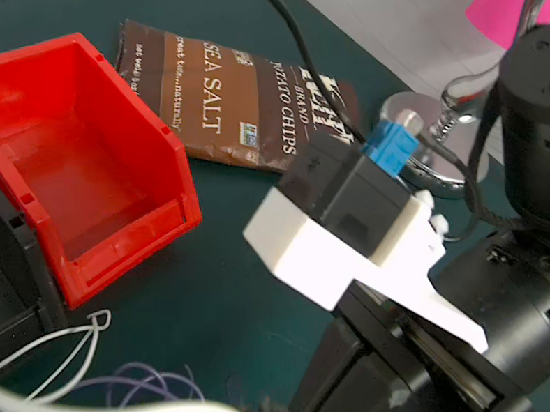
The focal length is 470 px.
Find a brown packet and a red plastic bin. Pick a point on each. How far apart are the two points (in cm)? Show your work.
Brown packet: pixel (243, 105), depth ≈ 48.3 cm
Red plastic bin: pixel (85, 160), depth ≈ 41.2 cm
Offset in the image plane ≈ 14.7 cm
Depth offset = 48.3 - 41.2 = 7.1 cm
Distance = √(offset in the image plane² + depth offset²) = √(14.7² + 7.1²) = 16.3 cm
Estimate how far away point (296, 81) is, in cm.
54.8
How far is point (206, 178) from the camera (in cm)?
45.0
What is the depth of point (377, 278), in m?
0.140
